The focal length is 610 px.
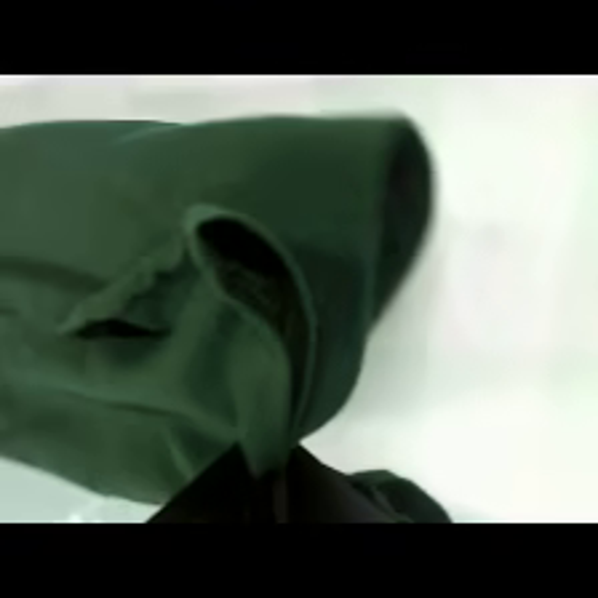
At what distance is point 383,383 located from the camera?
239mm

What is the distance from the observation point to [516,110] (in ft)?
0.57

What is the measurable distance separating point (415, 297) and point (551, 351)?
4.7 centimetres

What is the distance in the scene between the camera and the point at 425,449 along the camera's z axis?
242 millimetres

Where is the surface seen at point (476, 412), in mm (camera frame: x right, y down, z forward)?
(79, 29, 223)

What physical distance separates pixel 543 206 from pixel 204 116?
0.12m

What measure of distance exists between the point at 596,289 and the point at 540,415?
0.164 feet

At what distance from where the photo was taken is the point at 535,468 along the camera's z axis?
8.75 inches

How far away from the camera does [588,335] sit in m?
0.19

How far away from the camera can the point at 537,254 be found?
0.19 meters

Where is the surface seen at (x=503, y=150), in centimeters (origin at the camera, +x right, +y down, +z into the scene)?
(7.2, -5.3, 18.0)

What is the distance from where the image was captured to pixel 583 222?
177 millimetres

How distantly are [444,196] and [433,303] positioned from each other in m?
0.04

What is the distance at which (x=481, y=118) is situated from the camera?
17.9 cm

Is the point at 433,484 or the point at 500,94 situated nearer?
the point at 500,94

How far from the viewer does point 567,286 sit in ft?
0.61

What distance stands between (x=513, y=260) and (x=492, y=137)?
0.04 metres

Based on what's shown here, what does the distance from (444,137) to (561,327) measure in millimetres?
70

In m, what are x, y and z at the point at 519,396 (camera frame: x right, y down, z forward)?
(0.090, 0.022, 0.212)

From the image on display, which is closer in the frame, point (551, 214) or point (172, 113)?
point (551, 214)
